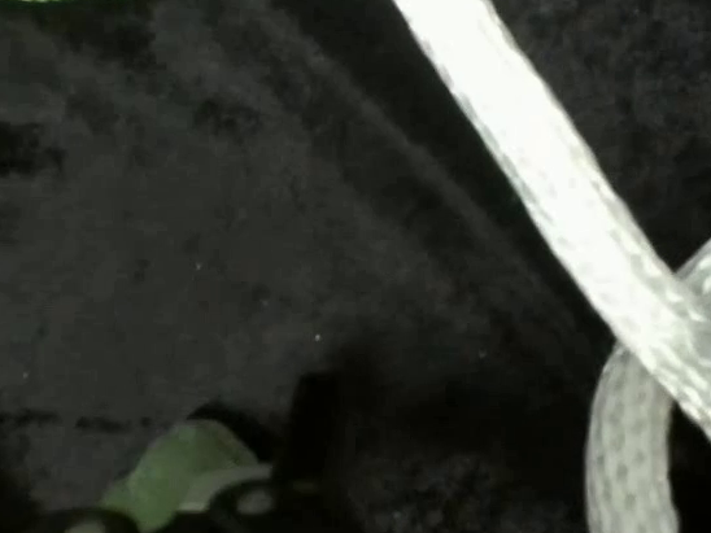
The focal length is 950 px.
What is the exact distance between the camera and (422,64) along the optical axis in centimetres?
16.7

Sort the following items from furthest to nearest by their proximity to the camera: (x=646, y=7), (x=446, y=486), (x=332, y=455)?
1. (x=446, y=486)
2. (x=646, y=7)
3. (x=332, y=455)

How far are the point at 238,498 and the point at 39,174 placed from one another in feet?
0.31

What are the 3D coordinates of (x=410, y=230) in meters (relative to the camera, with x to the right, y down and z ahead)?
(0.010, -0.007, 0.174)

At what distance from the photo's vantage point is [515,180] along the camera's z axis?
6.42 inches

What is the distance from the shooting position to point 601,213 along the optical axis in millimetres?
158

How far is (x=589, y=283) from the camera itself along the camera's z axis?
159 mm

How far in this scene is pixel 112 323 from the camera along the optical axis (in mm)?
187

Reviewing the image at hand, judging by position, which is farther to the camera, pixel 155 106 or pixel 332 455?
pixel 155 106

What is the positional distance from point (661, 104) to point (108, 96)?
3.90 inches

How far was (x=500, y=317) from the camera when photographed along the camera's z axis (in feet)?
0.57

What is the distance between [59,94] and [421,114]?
6.7 cm

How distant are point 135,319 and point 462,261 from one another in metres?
0.06

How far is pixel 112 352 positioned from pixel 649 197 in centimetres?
10.6

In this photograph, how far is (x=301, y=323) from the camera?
18.1 centimetres

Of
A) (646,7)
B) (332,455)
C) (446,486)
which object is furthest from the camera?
(446,486)

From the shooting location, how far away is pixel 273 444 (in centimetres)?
18.7

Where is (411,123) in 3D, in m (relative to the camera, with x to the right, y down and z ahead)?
(0.010, -0.025, 0.170)

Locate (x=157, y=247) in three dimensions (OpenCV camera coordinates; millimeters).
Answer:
(-37, -4, 182)

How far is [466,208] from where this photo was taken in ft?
0.56

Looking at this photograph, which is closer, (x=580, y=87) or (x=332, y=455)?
(x=332, y=455)

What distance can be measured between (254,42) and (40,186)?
0.05m
